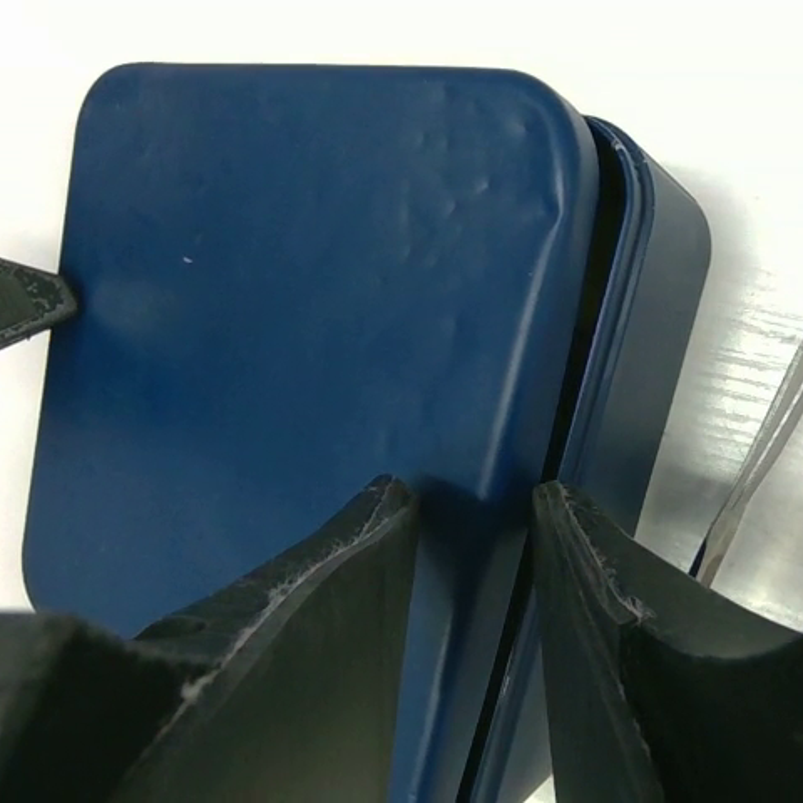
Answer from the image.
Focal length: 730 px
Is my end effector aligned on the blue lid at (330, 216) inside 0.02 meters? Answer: No
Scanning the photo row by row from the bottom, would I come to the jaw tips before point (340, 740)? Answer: No.
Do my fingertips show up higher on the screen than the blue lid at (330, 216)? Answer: No.
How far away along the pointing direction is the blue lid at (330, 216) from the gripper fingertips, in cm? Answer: Around 5.7 centimeters to go.
